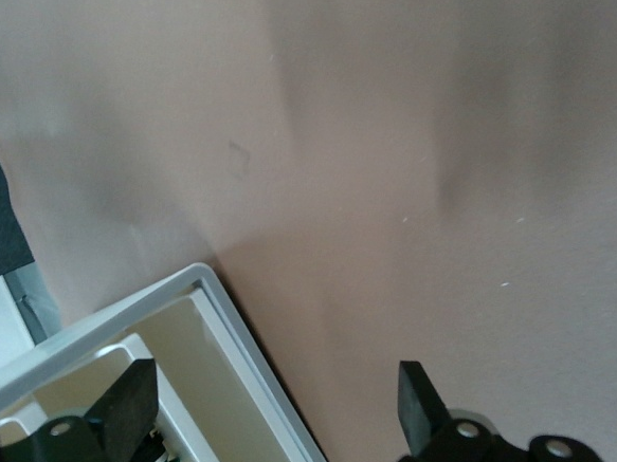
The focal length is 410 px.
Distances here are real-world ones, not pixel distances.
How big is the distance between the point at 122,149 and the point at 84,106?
0.201 feet

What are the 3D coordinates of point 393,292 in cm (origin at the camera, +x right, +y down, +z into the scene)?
(5.1, 3.7, 24.9)

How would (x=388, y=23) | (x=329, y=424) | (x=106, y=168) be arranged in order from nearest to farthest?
(x=388, y=23) < (x=329, y=424) < (x=106, y=168)

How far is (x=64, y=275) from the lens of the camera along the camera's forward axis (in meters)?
0.590

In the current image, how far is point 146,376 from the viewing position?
0.141 m

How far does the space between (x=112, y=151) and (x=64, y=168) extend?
0.389ft

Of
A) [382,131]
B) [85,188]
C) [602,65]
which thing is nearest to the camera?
[602,65]

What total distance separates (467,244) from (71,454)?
184 mm

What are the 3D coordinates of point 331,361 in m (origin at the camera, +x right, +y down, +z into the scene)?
(0.018, 0.098, 0.308)

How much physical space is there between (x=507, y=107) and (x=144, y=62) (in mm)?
257

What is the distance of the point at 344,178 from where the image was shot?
23.9cm

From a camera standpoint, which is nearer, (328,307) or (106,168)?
(328,307)

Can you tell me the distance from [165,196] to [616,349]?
1.067ft

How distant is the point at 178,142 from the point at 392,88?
184 mm

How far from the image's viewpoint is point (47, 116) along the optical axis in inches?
17.05

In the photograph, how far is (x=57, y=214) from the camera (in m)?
0.517

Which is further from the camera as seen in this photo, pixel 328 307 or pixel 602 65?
pixel 328 307

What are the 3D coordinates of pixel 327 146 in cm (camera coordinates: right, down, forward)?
(1.1, -4.9, 23.7)

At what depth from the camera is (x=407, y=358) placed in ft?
0.863

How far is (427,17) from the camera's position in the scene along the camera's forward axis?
18.0cm

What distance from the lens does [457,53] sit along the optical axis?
17.8 centimetres

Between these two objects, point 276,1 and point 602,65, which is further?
point 276,1

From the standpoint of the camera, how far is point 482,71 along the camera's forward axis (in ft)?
0.575
